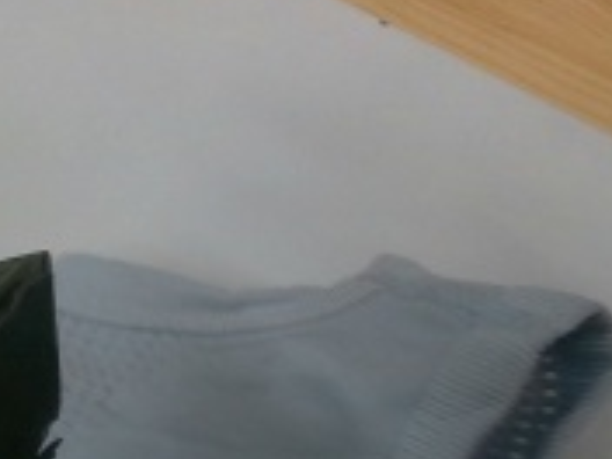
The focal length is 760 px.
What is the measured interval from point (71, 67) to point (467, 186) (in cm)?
14.2

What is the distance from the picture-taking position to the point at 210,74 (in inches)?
9.95

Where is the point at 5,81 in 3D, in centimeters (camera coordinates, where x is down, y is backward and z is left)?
(-5.2, -26.2, 10.5)

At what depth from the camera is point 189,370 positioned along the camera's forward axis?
182 mm

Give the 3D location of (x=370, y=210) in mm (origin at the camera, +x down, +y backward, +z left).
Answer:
(-5, -216, -18)

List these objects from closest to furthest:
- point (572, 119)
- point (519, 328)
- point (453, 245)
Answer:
1. point (519, 328)
2. point (453, 245)
3. point (572, 119)

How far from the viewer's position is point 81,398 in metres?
0.180

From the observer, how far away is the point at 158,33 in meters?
0.267

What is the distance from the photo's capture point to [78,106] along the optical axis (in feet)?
0.824

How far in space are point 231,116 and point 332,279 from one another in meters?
0.069

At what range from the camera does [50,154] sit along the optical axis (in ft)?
0.788

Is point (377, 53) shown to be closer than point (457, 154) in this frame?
No

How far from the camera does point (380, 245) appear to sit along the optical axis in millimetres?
209

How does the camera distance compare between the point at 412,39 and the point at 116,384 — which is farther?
the point at 412,39

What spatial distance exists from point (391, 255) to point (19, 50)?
0.159m

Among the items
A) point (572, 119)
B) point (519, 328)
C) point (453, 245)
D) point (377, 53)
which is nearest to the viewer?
point (519, 328)

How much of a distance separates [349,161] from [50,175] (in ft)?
0.307

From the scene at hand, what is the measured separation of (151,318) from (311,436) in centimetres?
5.3

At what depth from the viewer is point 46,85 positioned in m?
0.258

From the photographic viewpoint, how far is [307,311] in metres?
0.186

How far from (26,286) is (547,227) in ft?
0.511

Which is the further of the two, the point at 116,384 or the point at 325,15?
the point at 325,15

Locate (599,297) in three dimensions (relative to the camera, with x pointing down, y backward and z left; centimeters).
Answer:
(1.7, -19.4, -7.4)
